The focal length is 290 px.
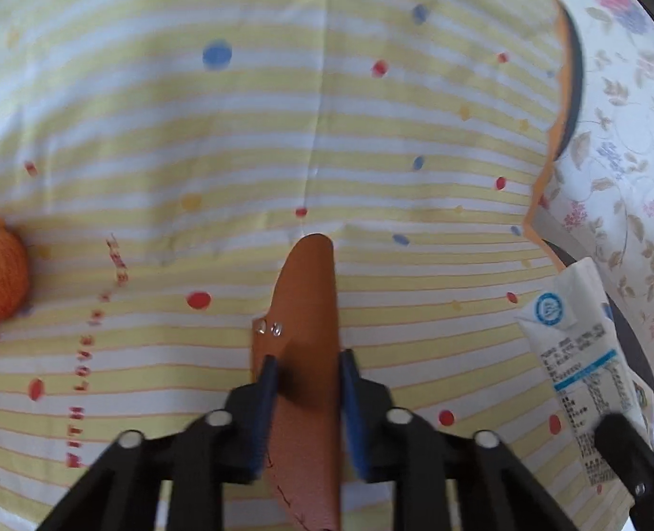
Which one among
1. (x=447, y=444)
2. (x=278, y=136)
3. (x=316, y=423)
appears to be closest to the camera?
(x=447, y=444)

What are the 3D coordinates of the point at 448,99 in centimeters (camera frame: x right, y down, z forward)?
(9.5, -13.1, 18.8)

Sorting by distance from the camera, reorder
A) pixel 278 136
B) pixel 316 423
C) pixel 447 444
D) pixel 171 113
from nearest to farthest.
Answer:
pixel 447 444, pixel 316 423, pixel 171 113, pixel 278 136

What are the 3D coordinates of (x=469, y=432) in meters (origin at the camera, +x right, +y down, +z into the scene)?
(0.079, 0.087, 0.125)

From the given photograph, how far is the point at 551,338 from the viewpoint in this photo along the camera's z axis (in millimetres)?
189

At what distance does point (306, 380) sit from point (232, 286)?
9.6 cm

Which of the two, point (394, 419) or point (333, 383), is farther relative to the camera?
point (333, 383)

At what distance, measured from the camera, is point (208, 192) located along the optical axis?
177 millimetres

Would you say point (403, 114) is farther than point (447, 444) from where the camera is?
Yes

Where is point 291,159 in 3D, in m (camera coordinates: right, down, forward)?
(-0.022, -0.070, 0.181)

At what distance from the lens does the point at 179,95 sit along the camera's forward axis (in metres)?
0.123

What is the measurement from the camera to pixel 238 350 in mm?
146

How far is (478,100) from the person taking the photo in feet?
0.645

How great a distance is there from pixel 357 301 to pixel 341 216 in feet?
0.258

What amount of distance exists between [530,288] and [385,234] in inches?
5.94

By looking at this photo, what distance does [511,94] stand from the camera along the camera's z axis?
7.85 inches

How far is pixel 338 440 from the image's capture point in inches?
3.69

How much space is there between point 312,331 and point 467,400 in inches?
4.01

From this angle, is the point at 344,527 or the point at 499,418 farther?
the point at 499,418

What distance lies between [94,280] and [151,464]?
182 mm

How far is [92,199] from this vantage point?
0.144m

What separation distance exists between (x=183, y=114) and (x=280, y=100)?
0.055 meters

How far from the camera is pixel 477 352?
16.9 centimetres
